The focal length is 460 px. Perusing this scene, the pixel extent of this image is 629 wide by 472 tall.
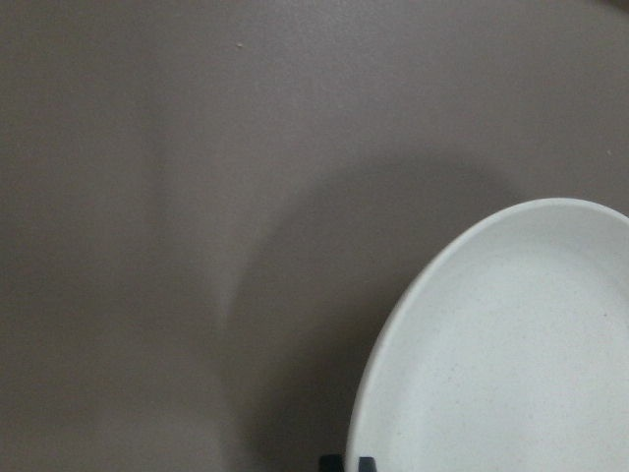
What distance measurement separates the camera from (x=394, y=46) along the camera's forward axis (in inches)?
8.22

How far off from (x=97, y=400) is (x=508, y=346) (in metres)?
0.16

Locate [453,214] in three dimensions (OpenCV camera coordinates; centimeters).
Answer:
(6.6, -1.1, 21.9)

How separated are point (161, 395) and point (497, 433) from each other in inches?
5.39

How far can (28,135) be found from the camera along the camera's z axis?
151 mm

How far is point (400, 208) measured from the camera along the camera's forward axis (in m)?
0.21

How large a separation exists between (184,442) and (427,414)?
0.306 feet

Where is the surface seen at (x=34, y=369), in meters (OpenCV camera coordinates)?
(-0.092, 0.043, 0.150)

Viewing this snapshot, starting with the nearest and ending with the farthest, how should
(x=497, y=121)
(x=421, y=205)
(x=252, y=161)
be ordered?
(x=252, y=161), (x=421, y=205), (x=497, y=121)

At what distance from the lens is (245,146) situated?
0.18 m

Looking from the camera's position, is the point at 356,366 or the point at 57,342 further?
the point at 356,366

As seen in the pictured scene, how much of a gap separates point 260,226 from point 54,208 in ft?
0.24

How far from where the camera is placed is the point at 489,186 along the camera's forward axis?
0.23 meters

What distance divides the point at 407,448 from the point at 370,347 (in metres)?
0.04

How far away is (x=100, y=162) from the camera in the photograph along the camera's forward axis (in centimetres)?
15.9

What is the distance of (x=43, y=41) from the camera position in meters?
0.15

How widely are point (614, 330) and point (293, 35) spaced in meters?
0.20

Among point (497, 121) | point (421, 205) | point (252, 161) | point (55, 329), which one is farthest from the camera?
point (497, 121)

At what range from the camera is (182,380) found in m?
0.17

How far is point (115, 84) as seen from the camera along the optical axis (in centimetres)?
16.2

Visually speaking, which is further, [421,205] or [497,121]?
[497,121]

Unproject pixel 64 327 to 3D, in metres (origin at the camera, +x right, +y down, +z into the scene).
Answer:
(-0.084, 0.030, 0.154)
